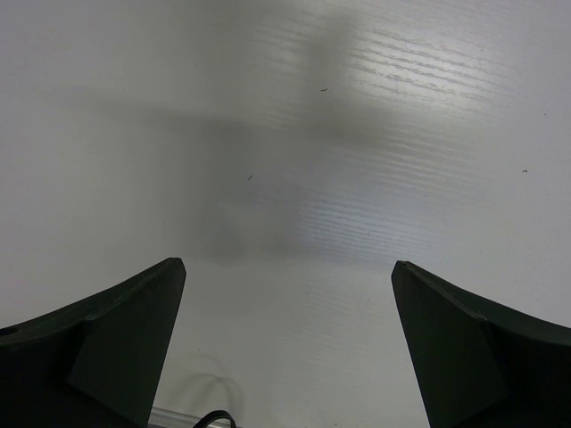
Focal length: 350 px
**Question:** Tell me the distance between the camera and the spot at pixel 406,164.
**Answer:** ~202 mm

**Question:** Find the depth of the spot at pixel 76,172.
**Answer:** ~224 mm

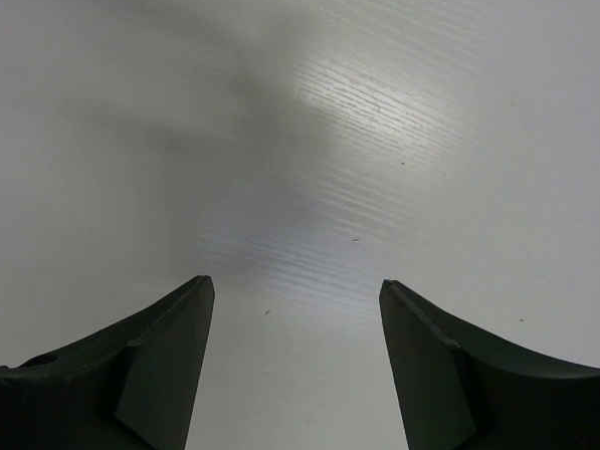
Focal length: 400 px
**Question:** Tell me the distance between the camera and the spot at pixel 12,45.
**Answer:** ~176 mm

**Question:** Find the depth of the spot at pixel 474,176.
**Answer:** ~211 mm

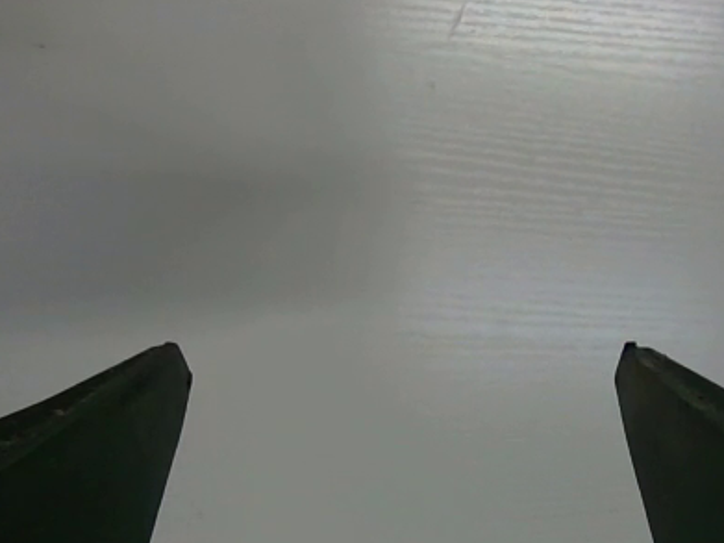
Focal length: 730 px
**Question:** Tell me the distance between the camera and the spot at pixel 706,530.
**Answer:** ~100 mm

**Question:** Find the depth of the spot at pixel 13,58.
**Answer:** ~223 mm

